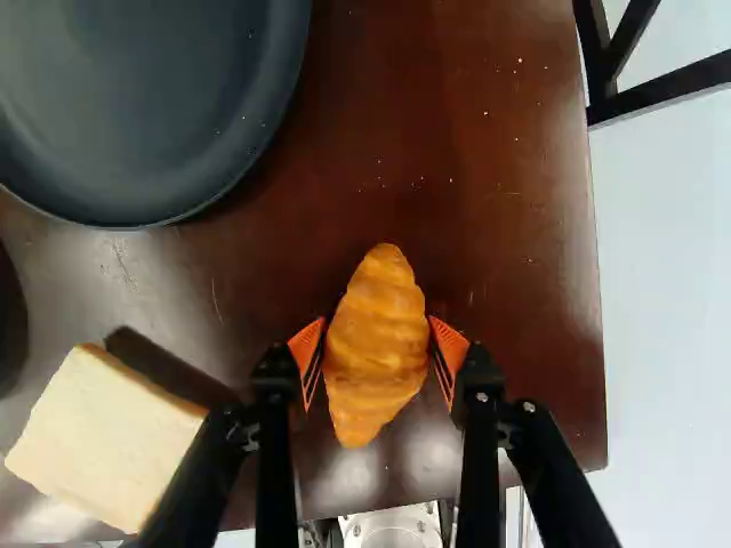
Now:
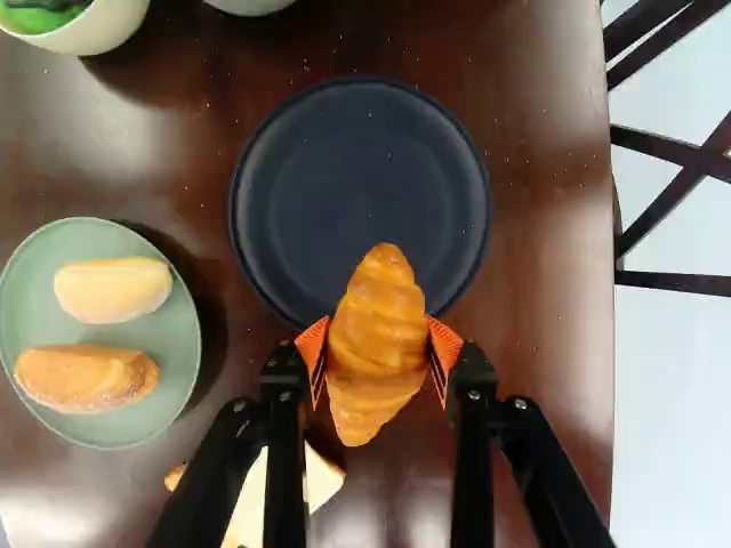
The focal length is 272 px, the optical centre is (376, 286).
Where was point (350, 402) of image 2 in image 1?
moved
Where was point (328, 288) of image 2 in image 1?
[95, 142]
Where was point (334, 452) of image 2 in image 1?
[200, 390]
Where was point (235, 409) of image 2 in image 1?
on the gripper
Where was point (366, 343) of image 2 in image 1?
moved
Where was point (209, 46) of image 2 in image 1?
out of view
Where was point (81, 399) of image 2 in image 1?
out of view
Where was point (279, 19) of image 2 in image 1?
out of view
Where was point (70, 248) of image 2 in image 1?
out of view
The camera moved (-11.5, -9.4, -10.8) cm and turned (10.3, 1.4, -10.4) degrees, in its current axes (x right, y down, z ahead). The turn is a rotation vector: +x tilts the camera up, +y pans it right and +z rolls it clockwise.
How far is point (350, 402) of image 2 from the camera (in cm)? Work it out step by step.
Same point in image 1: it moved, so can't triangulate
Depth ≈ 16.6 cm
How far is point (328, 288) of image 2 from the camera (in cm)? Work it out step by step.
Same point in image 1: (95, 142)
Lens distortion: too large to triangulate
Depth ≈ 28.5 cm
